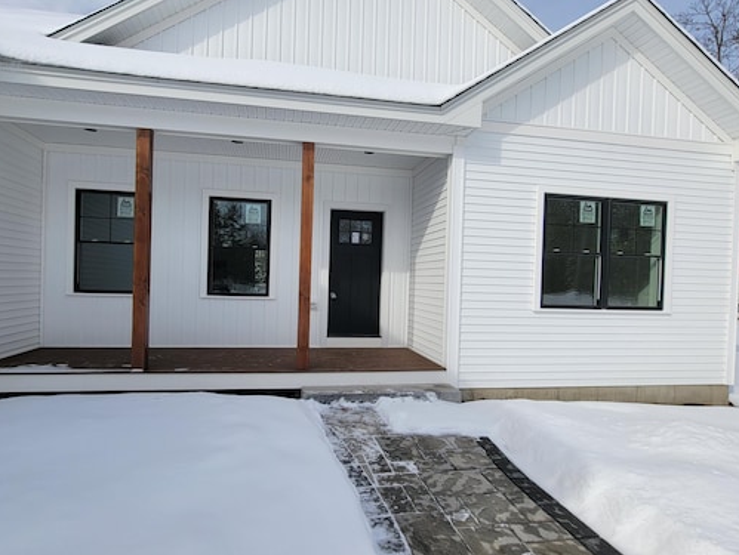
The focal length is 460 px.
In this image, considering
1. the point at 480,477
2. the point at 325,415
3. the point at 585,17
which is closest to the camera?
the point at 480,477

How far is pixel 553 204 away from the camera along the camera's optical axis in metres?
5.67

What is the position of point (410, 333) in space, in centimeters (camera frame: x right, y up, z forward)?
(60, -84, 679)

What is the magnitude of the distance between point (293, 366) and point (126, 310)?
2744mm

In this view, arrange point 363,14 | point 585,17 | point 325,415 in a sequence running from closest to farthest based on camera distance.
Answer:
point 325,415
point 585,17
point 363,14

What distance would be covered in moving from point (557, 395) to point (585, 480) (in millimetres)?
2605

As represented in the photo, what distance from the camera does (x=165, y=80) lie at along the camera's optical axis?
13.8 ft

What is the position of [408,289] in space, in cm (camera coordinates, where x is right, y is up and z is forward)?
(56, -18, 690)

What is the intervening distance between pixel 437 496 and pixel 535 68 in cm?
456

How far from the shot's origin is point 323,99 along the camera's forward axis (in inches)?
180

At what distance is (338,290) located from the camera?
6828 millimetres

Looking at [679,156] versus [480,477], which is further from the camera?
[679,156]

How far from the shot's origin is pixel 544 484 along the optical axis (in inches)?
134

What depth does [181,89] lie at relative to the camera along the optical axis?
4.26m

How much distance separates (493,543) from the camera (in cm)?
261

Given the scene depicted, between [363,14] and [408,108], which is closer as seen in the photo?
[408,108]

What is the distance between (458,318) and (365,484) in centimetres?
269

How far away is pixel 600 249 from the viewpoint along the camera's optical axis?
19.1ft

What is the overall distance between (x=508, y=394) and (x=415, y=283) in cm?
200

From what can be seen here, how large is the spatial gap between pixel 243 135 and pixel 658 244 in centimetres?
524

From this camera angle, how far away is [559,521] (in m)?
2.91

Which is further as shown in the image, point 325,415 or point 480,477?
point 325,415

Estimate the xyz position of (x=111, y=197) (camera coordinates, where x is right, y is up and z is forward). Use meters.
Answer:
(-3.58, 1.11, 6.11)
